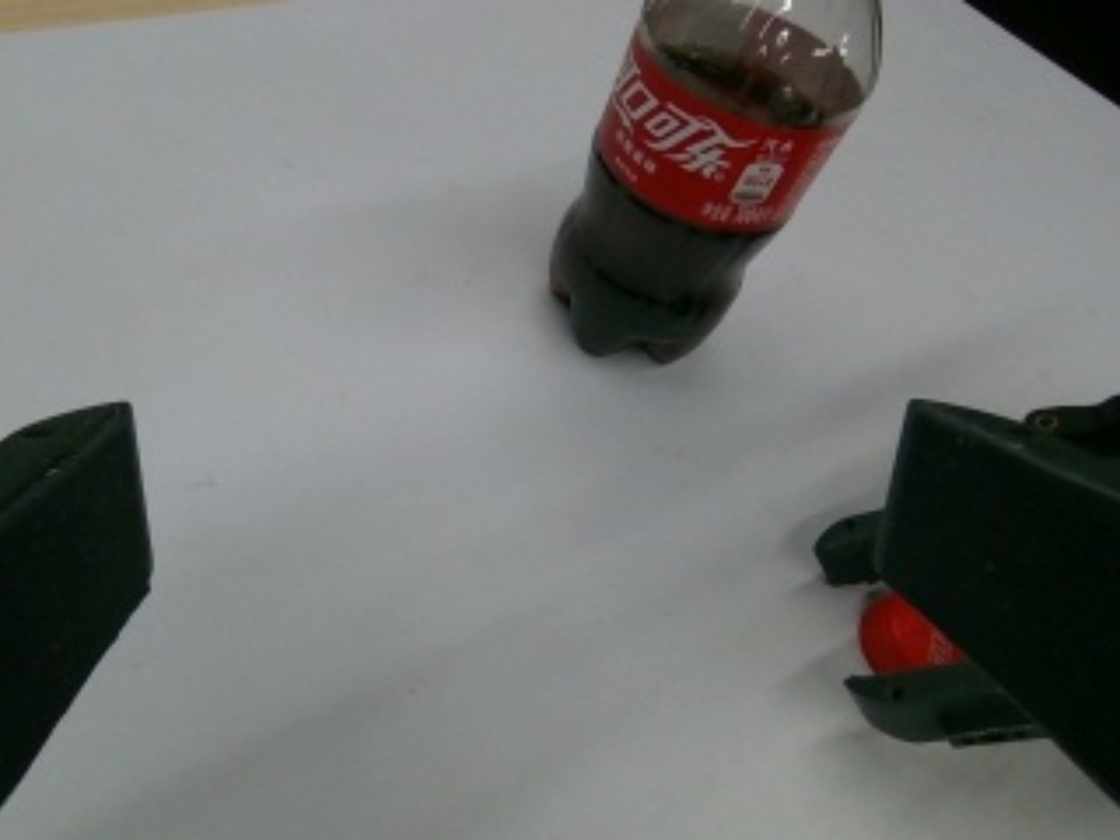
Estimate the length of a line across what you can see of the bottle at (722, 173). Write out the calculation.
Real size ≈ 5.7 cm
Edge pixels: (601, 126), (797, 202)
Apparent size = √((797 - 601)² + (202 - 126)²) = 210 px
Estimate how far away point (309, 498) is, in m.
0.21
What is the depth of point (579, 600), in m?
0.21
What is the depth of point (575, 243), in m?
0.24
